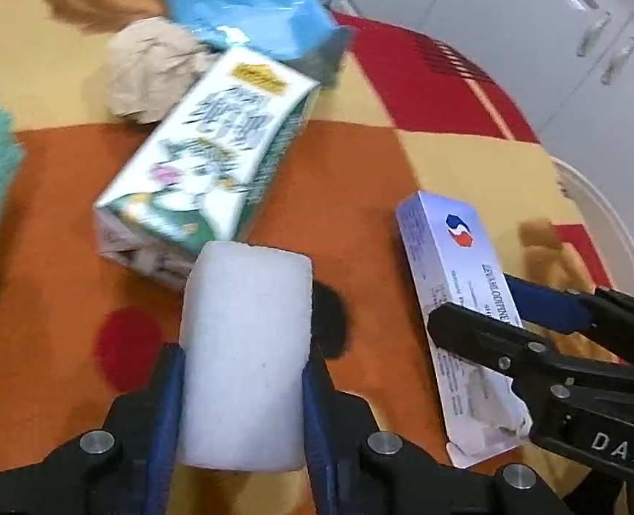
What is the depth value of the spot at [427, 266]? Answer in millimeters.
Maybe 199 mm.
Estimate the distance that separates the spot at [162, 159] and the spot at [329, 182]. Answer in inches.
My estimate is 4.0 in.
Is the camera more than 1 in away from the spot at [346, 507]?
yes
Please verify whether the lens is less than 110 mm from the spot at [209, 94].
no
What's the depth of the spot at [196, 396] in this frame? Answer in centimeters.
9.8 cm or so.
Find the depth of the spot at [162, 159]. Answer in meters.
Roughly 0.155 m.
